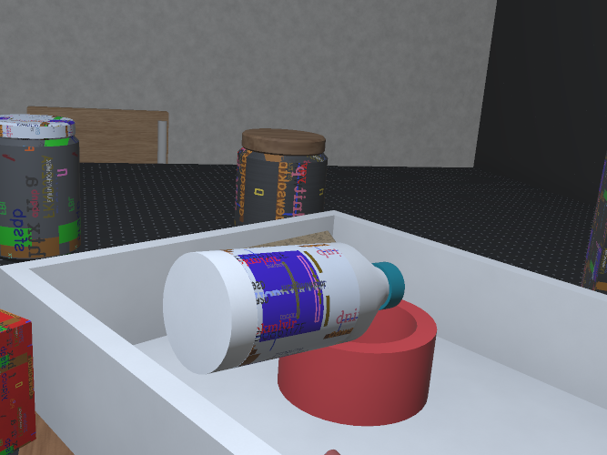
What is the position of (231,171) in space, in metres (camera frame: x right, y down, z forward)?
(-0.129, -0.101, 1.139)

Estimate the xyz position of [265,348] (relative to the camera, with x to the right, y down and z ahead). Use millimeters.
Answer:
(-19, 59, 307)

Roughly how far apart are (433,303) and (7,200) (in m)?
0.399

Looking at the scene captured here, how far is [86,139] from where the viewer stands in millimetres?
1979

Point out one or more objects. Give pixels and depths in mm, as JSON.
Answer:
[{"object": "jar", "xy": [31, 187], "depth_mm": 592}, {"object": "bottle", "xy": [272, 302], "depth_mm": 303}]

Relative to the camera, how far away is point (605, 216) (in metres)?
0.443

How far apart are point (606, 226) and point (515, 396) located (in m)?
0.133

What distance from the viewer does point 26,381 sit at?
337 mm

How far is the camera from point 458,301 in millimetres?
492

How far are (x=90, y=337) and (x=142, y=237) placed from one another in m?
0.420

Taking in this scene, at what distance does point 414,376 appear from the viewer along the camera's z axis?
1.261 ft

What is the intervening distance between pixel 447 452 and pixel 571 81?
93.0 centimetres

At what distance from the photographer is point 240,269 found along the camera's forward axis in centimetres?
30.0

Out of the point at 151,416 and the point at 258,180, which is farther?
the point at 258,180

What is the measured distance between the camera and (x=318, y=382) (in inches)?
14.96

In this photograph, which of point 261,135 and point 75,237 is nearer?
point 261,135

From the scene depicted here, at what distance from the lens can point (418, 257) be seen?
515mm
